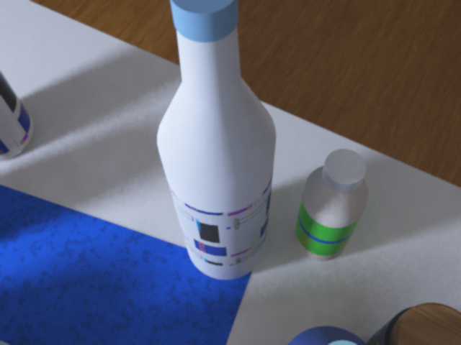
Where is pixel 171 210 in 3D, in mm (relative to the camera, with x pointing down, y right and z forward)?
(38, -60, 497)

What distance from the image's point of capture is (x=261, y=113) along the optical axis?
0.967 ft

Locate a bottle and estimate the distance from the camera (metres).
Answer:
(331,205), 0.377 metres

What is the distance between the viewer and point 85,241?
482 millimetres

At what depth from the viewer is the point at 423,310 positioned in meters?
0.342

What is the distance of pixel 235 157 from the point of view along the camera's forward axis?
0.286 metres

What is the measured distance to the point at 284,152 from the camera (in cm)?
52.7

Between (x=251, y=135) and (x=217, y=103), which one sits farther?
(x=251, y=135)

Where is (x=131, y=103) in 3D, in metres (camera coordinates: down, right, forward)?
(-0.078, -0.113, 0.563)

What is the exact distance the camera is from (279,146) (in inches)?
20.87

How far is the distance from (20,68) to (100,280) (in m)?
0.292

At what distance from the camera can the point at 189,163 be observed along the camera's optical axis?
11.44 inches

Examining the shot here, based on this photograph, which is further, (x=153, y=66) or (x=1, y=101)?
(x=153, y=66)

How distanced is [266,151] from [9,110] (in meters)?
0.310

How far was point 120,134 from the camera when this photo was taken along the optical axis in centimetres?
54.3

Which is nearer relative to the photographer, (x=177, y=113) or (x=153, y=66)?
(x=177, y=113)

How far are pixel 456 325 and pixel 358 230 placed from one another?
0.507 ft

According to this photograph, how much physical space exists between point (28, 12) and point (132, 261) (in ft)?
1.238
